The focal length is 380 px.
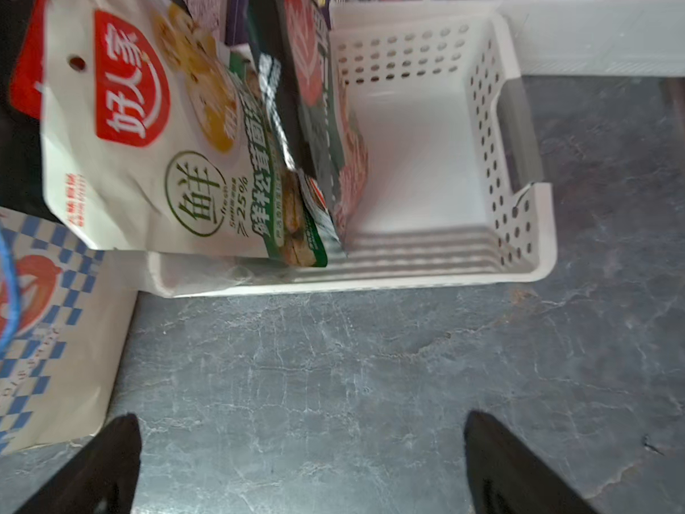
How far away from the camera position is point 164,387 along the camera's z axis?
14.00 inches

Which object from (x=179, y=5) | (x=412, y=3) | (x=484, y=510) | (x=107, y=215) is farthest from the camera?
(x=412, y=3)

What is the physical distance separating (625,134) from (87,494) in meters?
0.453

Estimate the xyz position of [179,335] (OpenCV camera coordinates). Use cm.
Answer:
(-16.0, 7.1, 36.4)

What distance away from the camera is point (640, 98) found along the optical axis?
0.380 meters

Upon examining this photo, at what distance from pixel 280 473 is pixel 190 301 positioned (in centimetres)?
16.5

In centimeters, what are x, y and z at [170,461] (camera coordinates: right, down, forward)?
(-15.6, 17.1, 34.3)

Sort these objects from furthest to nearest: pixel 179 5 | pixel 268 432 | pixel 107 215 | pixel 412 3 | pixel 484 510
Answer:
pixel 268 432 → pixel 412 3 → pixel 179 5 → pixel 107 215 → pixel 484 510

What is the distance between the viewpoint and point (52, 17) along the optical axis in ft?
0.537

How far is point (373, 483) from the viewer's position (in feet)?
1.096

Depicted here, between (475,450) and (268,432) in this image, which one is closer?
(475,450)

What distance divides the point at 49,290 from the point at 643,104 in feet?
1.683

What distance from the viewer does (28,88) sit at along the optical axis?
0.156 m

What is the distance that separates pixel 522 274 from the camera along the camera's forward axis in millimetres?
275

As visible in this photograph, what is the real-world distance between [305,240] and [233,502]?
0.218m

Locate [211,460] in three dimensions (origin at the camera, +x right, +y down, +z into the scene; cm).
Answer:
(-11.8, 16.7, 34.2)

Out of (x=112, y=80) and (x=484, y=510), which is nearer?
(x=484, y=510)

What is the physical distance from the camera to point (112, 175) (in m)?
0.173

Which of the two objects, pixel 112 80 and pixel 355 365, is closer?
pixel 112 80

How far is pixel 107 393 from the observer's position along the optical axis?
0.342m

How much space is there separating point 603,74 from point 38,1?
1.496ft

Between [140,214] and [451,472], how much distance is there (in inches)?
11.76

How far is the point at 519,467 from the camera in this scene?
83 millimetres
